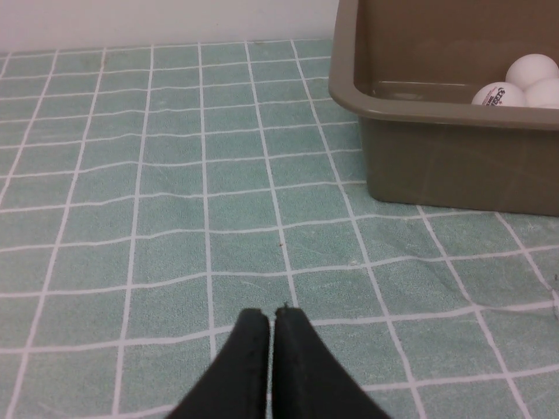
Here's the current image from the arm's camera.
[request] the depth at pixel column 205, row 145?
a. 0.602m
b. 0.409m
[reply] b
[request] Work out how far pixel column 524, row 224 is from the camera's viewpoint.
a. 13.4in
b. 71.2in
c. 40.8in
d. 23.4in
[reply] a
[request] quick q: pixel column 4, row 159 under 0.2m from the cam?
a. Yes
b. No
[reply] b
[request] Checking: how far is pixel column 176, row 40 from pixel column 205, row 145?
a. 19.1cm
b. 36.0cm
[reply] a
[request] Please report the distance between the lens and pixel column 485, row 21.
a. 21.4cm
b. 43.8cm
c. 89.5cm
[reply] b
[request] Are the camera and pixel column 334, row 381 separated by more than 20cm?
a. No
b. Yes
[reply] a
